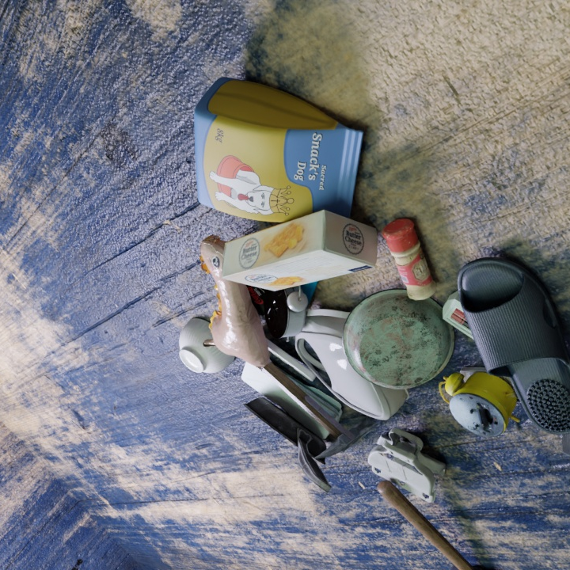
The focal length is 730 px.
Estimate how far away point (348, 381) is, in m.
1.11
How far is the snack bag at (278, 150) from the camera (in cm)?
93.8
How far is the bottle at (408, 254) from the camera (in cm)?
94.6
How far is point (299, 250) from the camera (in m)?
0.98
